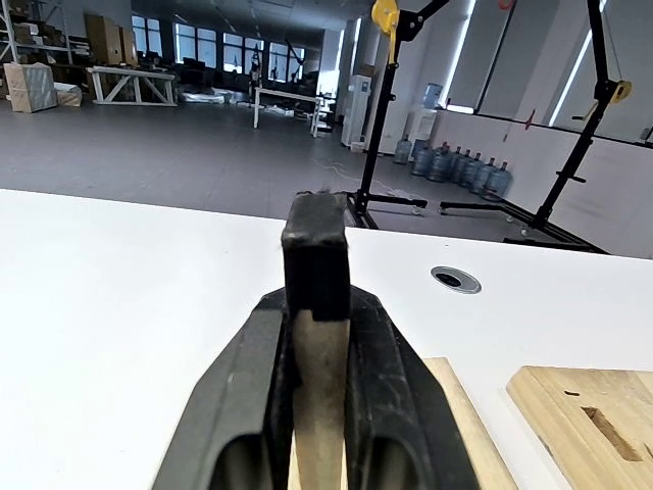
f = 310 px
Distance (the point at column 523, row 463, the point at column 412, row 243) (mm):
307
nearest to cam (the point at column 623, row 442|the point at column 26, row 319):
point at column 623, row 442
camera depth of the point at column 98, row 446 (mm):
162
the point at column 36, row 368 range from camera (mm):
194
